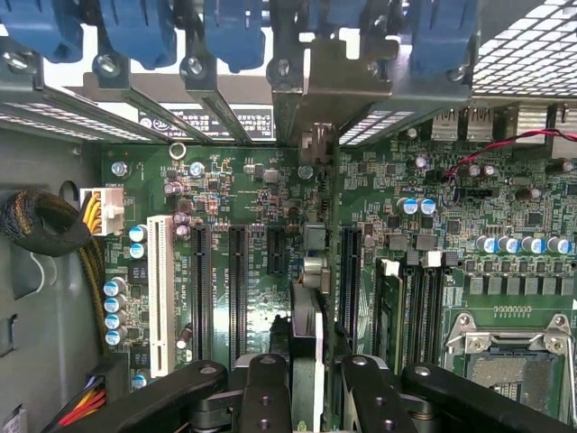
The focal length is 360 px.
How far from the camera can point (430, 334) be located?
200 mm

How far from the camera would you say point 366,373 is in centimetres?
10.0

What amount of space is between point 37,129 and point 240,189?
0.093 meters

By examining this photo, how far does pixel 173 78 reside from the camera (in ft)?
0.277

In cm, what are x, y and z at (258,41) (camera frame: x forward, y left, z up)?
(7.2, 0.6, 3.6)

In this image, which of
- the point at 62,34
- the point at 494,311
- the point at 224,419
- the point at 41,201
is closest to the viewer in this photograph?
the point at 62,34

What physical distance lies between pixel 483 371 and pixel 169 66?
22.3cm

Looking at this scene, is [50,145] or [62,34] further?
[50,145]

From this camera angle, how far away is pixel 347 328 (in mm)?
196

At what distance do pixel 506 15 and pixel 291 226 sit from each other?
13.3 centimetres

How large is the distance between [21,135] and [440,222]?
7.98 inches

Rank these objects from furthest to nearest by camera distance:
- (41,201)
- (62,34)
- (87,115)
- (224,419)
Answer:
(41,201) > (87,115) > (224,419) > (62,34)

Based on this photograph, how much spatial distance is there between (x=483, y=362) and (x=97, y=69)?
0.753ft

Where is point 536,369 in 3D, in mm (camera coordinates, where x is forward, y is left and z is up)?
(204, -145, -86)

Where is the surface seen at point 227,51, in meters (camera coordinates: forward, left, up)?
(0.073, 0.012, 0.035)

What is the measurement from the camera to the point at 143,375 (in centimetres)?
19.6

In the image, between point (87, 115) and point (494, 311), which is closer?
point (87, 115)

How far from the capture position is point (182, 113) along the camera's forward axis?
0.118m

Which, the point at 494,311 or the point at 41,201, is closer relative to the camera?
the point at 41,201

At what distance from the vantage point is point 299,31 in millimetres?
79

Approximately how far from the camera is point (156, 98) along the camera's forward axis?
0.096 m

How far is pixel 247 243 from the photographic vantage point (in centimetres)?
19.5

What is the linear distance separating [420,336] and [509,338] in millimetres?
52
